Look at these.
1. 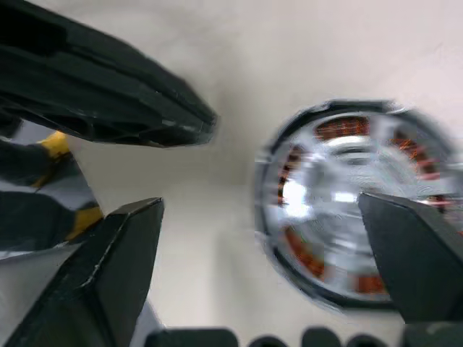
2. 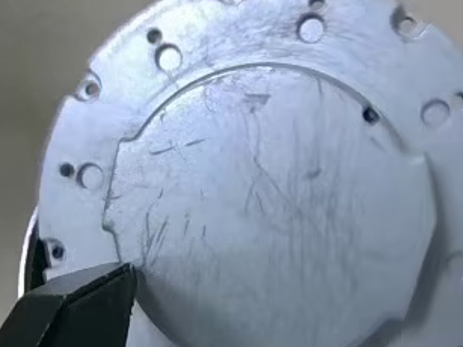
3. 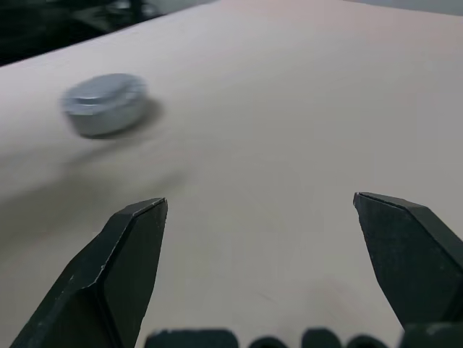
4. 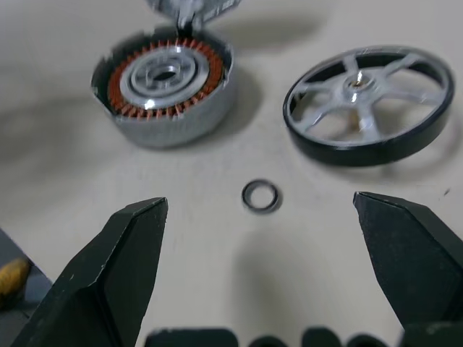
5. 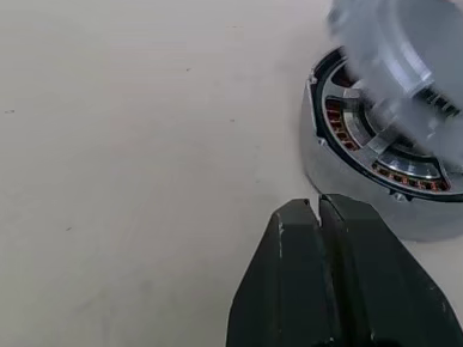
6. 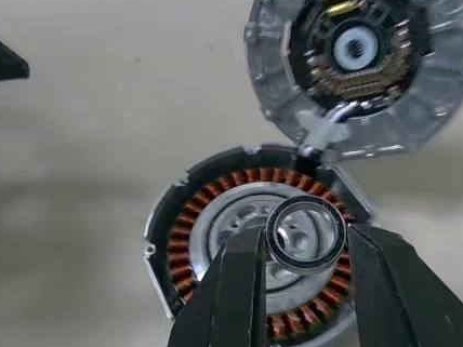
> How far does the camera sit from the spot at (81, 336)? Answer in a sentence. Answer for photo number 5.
The camera is 0.124 m from the spot at (81, 336).
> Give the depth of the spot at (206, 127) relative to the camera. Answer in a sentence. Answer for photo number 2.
The spot at (206, 127) sits about 0.101 m away.
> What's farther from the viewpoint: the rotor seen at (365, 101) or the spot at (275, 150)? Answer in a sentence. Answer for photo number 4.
The spot at (275, 150) sits farther back.
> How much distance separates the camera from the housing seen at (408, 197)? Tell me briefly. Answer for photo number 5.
0.145 m.
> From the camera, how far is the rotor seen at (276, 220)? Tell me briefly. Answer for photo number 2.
Roughly 0.097 m.
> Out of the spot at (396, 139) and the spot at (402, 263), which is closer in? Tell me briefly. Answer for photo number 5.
Looks like the spot at (402, 263).
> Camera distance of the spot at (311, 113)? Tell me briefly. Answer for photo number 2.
Around 0.097 m.
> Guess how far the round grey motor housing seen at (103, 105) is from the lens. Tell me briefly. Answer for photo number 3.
Depth: 0.293 m.
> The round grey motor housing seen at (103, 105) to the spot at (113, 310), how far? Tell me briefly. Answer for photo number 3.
approx 0.274 m
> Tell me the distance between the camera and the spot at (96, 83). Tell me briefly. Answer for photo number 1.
Estimated at 0.077 m.
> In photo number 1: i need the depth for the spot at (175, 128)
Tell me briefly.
Somewhere near 0.091 m.
